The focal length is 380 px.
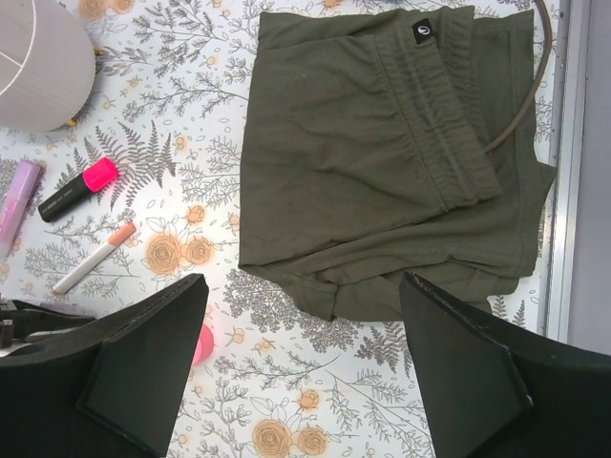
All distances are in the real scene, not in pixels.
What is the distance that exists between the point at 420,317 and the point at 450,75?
0.914 ft

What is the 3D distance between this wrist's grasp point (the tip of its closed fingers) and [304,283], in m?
0.198

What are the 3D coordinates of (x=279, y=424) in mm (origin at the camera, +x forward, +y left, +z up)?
(368, 26, -189)

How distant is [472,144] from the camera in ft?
1.002

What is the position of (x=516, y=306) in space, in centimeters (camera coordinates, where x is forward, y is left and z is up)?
(33.1, -18.8, -6.5)

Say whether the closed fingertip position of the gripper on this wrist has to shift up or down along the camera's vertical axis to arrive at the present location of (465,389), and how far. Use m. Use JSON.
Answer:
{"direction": "down", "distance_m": 0.018}

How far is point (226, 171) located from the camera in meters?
0.395

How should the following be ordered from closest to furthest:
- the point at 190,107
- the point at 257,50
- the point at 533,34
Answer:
1. the point at 533,34
2. the point at 257,50
3. the point at 190,107

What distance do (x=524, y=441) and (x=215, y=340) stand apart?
0.353m

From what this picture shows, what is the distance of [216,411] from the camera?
38.2 cm

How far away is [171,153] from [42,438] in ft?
1.256

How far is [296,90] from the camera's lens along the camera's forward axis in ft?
1.176

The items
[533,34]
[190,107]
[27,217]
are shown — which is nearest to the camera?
[533,34]

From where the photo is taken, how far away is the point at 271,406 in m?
0.371

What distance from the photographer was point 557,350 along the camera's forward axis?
7.3cm

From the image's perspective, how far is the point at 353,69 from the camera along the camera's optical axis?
34.4 cm

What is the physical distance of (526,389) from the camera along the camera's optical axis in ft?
0.209

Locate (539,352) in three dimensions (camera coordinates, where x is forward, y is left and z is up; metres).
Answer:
(0.071, -0.045, -0.023)

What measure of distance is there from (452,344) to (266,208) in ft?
0.934

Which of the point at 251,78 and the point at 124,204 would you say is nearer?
the point at 251,78

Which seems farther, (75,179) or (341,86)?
(75,179)

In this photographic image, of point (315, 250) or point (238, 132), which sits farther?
point (238, 132)

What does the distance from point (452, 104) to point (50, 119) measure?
410 millimetres

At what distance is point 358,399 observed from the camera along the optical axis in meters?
0.354

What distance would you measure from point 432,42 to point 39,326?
1.386ft

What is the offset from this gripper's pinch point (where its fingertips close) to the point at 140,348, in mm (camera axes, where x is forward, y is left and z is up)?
(-58, 39, -9)

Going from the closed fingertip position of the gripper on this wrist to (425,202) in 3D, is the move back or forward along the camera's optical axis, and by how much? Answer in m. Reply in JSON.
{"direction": "forward", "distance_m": 0.172}
